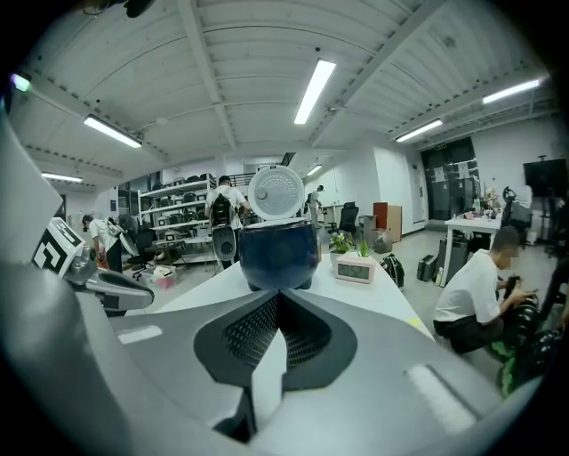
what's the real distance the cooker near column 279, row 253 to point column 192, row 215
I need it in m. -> Approximately 3.12 m.
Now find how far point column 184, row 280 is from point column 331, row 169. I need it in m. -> Approximately 5.26 m.
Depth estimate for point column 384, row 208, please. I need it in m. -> Approximately 2.63 m.
